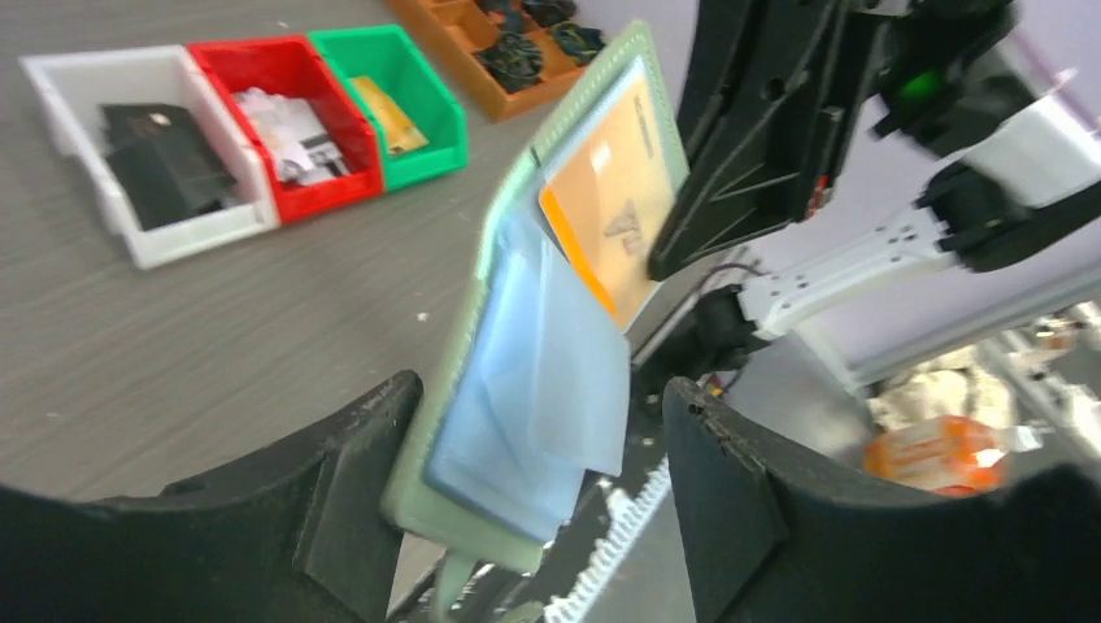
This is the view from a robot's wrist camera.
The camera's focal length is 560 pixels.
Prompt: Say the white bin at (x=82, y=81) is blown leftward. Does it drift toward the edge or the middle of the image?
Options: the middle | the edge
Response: the edge

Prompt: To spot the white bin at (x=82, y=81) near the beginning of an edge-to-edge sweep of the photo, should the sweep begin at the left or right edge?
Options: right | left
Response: left

